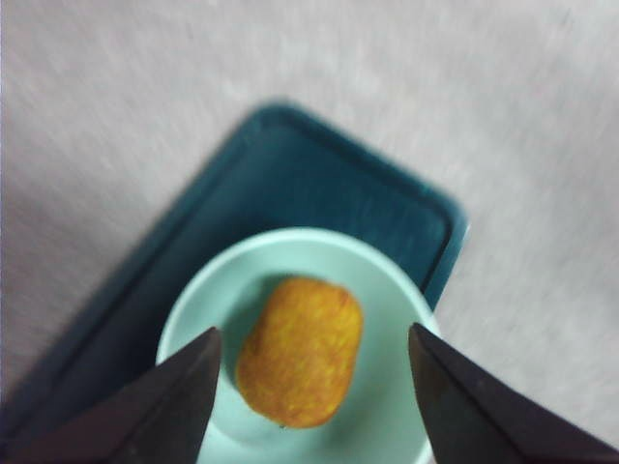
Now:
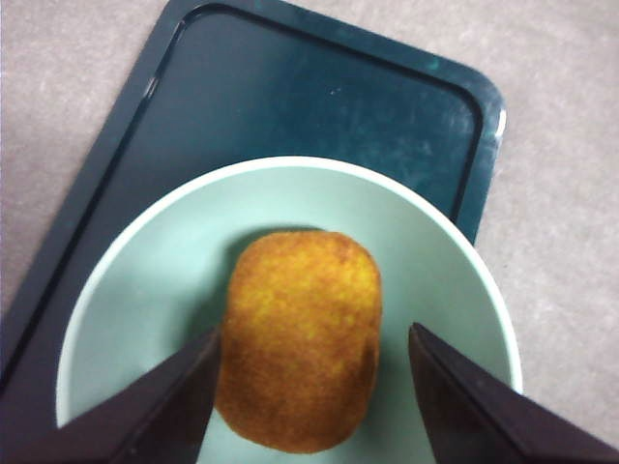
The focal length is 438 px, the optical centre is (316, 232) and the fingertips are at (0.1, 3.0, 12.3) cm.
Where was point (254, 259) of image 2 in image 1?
[288, 291]
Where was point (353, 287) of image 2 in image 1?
[347, 322]
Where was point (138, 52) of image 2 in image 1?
[225, 135]
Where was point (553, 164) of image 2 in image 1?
[496, 273]
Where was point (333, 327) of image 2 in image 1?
[331, 344]
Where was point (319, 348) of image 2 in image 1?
[320, 356]
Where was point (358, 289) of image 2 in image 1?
[349, 323]
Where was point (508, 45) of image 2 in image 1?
[479, 184]
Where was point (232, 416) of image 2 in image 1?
[254, 392]
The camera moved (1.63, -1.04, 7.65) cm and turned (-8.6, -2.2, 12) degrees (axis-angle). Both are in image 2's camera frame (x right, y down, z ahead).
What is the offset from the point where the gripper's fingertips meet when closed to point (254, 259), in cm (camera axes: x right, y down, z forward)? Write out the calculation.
Match in image 1: (288, 291)
Lens distortion: small
With the camera's turn undone = (288, 291) rotated by (8.6, 2.2, -12) degrees = (311, 228)
Shift in x = 311 − 254 = 57 px
Pixels from centre = 311 − 316 = -5 px
Depth = (focal length × move right − pixels from centre × move ahead) ÷ shift = (438 × 1.63 − (-5) × 7.65) ÷ 57 = (713.94 − (-38.25)) ÷ 57 = 752.19 ÷ 57 = 13.2 cm
Right of the camera = (x − centre x) × depth ÷ focal length = (254 − 316) × 13.2 ÷ 438 = -1.9 cm
Down from the camera = (y − centre y) × depth ÷ focal length = (259 − 232) × 13.2 ÷ 438 = 0.8 cm
From the fingertips = (right, down, depth) − fingertips = (-1.9, 0.8, 13.2) − (0.1, 3.0, 12.3) = (-2.0, -2.2, 0.9) cm
Between the fingers? no
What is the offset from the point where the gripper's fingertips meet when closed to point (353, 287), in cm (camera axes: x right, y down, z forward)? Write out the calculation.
Match in image 1: (347, 322)
Lens distortion: small
With the camera's turn undone = (347, 322) rotated by (8.6, 2.2, -12) degrees = (374, 246)
Shift in y = 246 − 287 = -41 px
Pixels from centre = 246 − 232 = 14 px
Depth = (focal length × move down − pixels from centre × move ahead) ÷ shift = (438 × (-1.04) − 14 × 7.65) ÷ (-41) = (-455.52 − 107.1) ÷ (-41) = -562.62 ÷ (-41) = 13.7 cm
Right of the camera = (x − centre x) × depth ÷ focal length = (353 − 316) × 13.7 ÷ 438 = 1.2 cm
Down from the camera = (y − centre y) × depth ÷ focal length = (287 − 232) × 13.7 ÷ 438 = 1.7 cm
From the fingertips = (right, down, depth) − fingertips = (1.2, 1.7, 13.7) − (0.1, 3.0, 12.3) = (1.1, -1.3, 1.4) cm
Between the fingers? no
